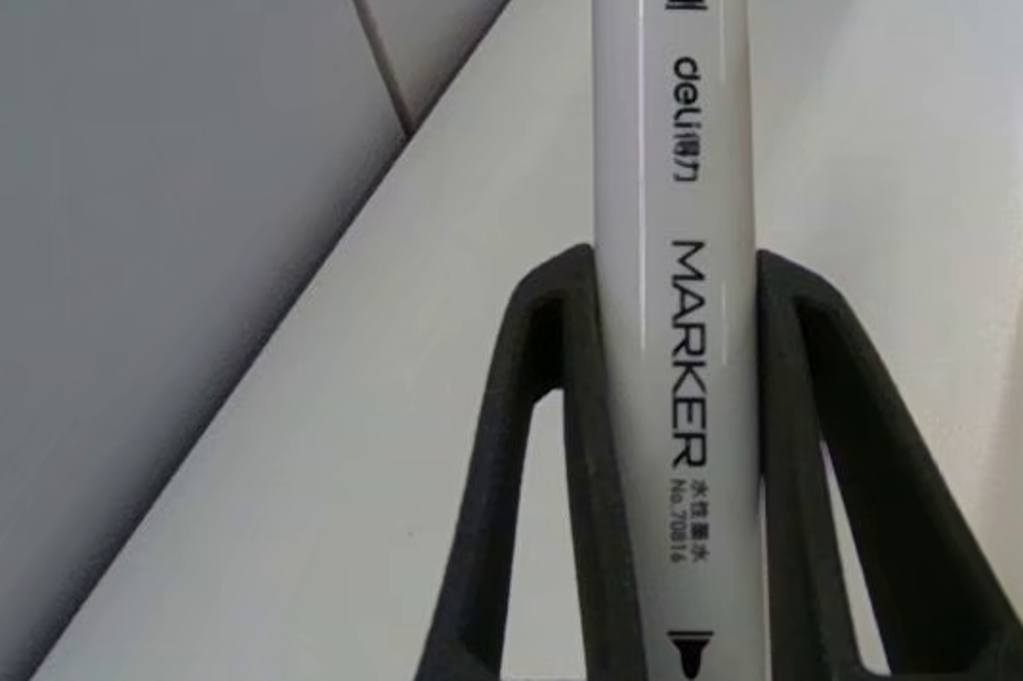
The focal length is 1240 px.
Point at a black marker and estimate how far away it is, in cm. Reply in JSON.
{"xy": [678, 222], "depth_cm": 11.7}
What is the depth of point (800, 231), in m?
0.237
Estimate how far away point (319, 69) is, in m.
0.257
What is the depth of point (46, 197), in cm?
20.0
